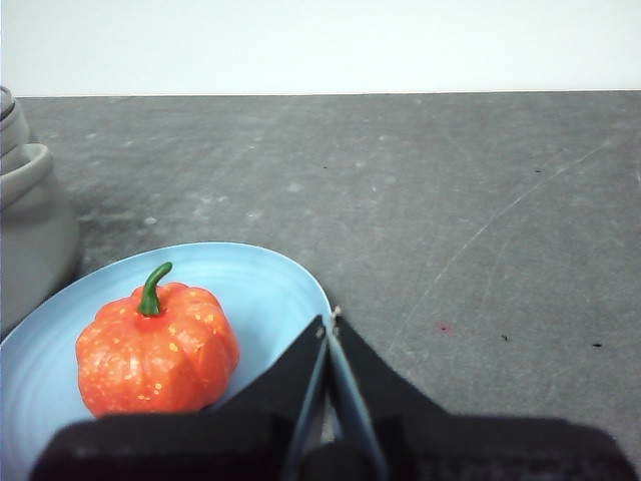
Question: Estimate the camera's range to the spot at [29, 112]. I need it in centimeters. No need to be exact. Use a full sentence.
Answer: The spot at [29, 112] sits 78 cm from the camera.

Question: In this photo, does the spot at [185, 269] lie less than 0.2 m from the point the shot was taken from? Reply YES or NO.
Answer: NO

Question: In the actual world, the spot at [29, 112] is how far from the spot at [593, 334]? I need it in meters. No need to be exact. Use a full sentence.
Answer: Measured in 3D, the distance from the spot at [29, 112] to the spot at [593, 334] is 0.89 m.

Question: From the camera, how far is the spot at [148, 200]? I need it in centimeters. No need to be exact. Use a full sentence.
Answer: In this image, the depth of the spot at [148, 200] is roughly 47 cm.

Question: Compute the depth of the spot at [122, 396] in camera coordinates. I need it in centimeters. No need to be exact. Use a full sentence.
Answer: From where the picture was taken, the spot at [122, 396] is about 21 cm away.

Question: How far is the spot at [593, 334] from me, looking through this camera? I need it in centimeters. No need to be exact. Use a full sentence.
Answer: The spot at [593, 334] appears at a camera distance of 28 cm.

